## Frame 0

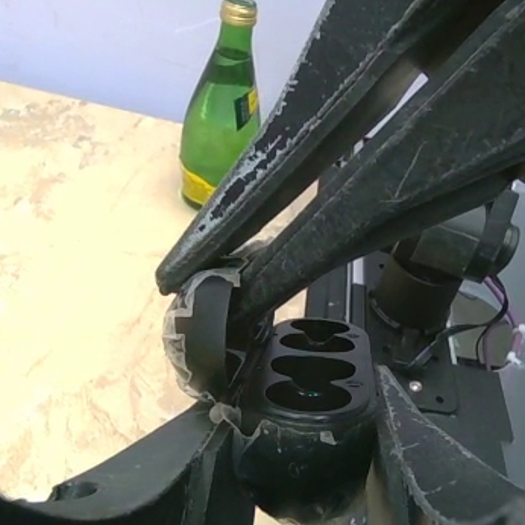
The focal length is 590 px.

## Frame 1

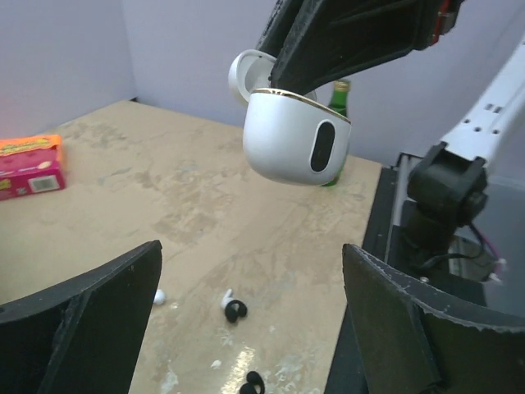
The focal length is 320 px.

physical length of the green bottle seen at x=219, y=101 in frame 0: 179 mm
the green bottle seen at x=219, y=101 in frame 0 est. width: 55 mm
